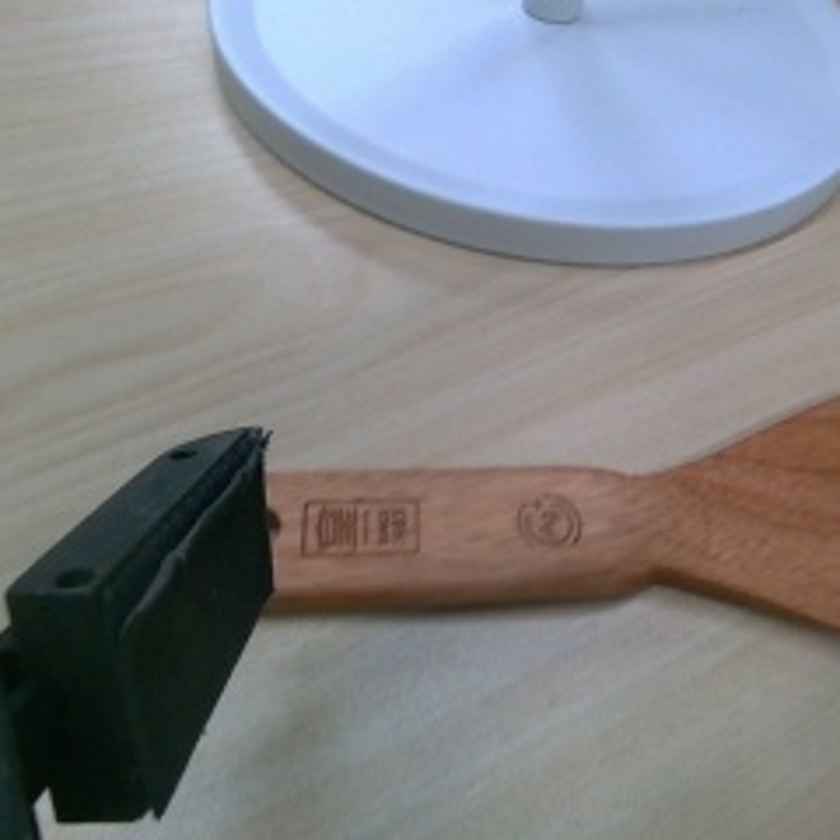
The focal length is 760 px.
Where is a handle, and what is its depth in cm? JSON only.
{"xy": [393, 537], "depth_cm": 13.2}
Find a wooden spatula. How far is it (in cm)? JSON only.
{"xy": [729, 526], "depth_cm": 14.2}
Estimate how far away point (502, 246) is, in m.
0.18
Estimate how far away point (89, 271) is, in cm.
16.8
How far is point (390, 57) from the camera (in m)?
0.21
